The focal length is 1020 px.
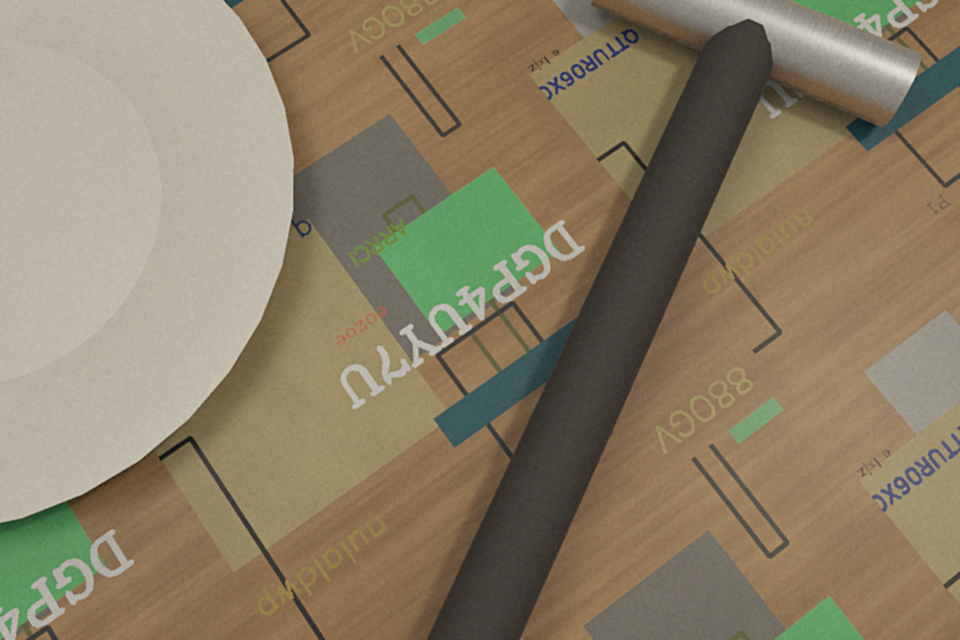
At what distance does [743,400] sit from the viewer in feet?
1.10

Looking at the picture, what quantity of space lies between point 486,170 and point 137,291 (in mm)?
124

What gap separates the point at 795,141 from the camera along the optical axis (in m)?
0.36

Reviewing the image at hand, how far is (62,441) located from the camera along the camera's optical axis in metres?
0.32

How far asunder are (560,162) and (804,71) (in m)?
0.09

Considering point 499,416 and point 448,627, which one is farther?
point 499,416

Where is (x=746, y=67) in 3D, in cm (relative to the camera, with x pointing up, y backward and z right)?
(8.4, -33.9, 8.8)

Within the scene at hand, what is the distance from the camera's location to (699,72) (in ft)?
1.13

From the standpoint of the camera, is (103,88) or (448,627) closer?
(448,627)

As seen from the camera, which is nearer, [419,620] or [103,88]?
[419,620]

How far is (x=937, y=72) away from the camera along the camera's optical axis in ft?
1.21

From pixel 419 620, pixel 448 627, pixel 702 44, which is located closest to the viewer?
pixel 448 627

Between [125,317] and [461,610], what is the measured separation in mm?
145

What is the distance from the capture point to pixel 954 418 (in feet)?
1.10

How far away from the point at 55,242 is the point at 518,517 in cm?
18.1

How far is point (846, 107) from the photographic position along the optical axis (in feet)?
1.15

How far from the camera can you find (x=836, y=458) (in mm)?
331

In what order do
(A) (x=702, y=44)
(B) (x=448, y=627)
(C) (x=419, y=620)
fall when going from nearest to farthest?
1. (B) (x=448, y=627)
2. (C) (x=419, y=620)
3. (A) (x=702, y=44)

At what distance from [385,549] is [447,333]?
73 millimetres

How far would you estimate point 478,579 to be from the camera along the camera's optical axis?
297 mm

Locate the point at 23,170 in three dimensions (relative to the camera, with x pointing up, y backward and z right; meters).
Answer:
(0.051, -0.351, -0.156)

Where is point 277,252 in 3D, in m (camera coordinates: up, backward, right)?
(0.022, -0.332, -0.066)

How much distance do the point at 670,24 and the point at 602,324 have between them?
4.46 inches
